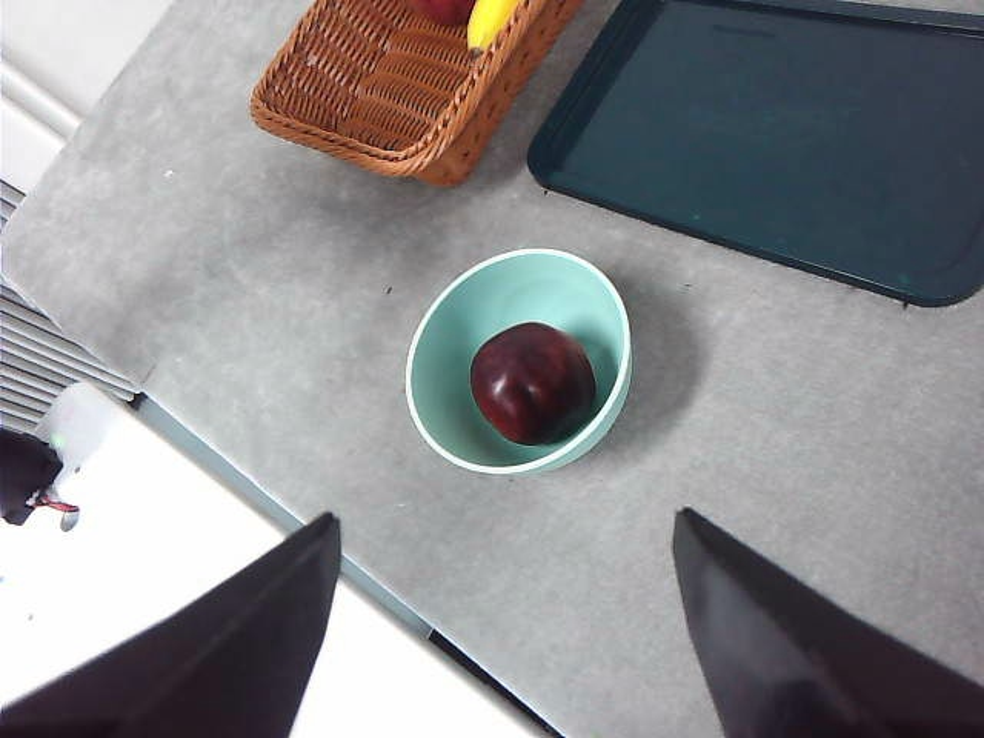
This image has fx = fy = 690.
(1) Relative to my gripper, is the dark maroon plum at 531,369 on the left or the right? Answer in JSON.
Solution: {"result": "right"}
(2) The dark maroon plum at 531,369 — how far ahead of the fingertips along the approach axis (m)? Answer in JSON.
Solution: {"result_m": 0.202}
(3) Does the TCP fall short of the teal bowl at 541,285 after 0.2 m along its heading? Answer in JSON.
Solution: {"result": true}
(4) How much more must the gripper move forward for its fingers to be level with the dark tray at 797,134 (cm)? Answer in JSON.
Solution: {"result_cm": 29.7}
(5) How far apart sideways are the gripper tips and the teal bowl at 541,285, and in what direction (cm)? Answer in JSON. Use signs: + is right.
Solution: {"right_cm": 1.9}
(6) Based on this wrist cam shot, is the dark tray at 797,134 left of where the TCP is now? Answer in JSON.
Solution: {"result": false}
